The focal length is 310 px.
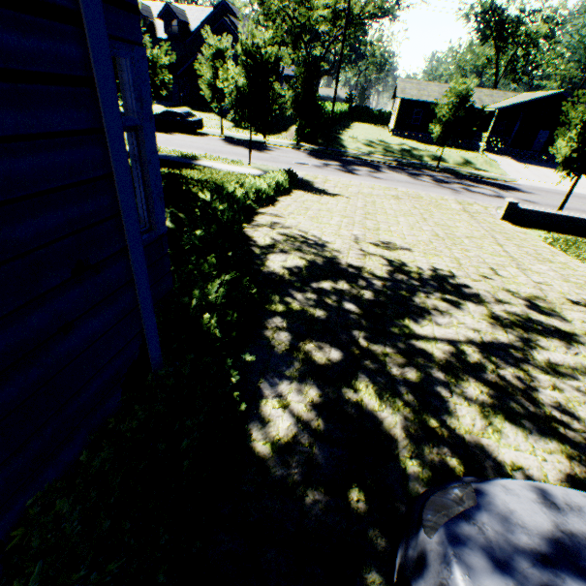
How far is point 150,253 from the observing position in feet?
10.7

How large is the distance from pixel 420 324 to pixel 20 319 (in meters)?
4.89

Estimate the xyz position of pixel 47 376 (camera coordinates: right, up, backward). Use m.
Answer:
(-1.32, -0.45, -1.70)

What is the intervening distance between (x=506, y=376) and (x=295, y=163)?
19809 mm

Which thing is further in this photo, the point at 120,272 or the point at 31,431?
the point at 120,272

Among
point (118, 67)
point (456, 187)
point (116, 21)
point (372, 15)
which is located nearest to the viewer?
point (116, 21)

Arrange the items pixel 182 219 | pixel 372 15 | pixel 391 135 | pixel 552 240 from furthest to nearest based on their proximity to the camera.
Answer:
pixel 391 135, pixel 372 15, pixel 552 240, pixel 182 219

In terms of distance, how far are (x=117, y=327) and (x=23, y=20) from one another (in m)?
1.61

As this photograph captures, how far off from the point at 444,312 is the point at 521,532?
13.3 ft

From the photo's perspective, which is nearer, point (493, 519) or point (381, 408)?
point (493, 519)

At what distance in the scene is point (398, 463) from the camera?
9.83 ft

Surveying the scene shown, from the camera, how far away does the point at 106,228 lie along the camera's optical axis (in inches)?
74.2

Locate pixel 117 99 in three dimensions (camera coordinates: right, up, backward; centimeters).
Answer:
(-97, 108, -176)

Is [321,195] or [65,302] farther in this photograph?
[321,195]

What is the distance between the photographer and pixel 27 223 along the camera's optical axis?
143cm

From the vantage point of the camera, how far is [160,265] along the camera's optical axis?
3.49 m

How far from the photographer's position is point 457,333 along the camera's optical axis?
193 inches

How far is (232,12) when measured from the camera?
37602mm

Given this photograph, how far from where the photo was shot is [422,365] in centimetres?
420

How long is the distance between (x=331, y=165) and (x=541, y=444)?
21588 millimetres

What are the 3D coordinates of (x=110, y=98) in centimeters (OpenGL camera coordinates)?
(-98, 105, -171)

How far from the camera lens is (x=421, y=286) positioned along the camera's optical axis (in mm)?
6134

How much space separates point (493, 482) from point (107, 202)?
3084 millimetres
